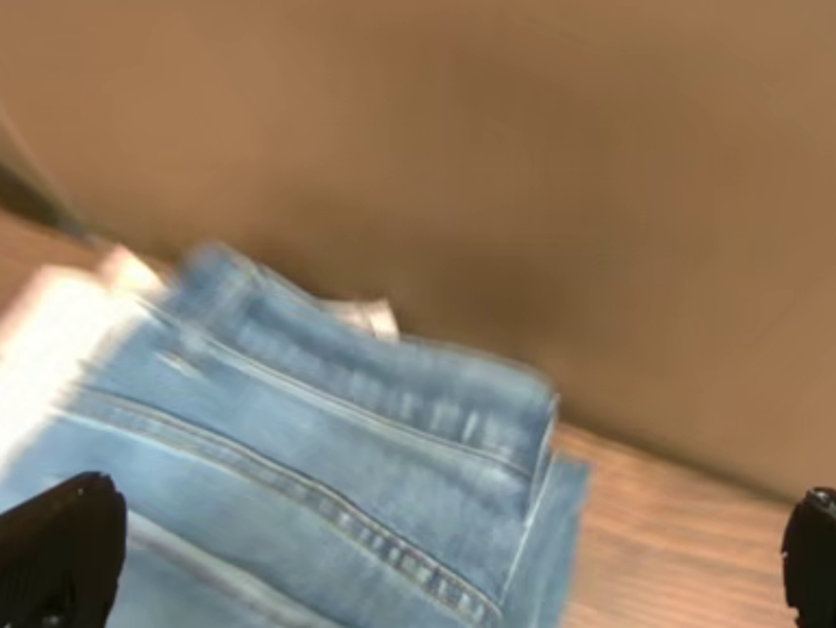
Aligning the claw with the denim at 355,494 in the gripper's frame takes 4.0 cm to the left and 12.5 cm down.
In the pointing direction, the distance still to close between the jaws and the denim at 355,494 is 13.3 cm.
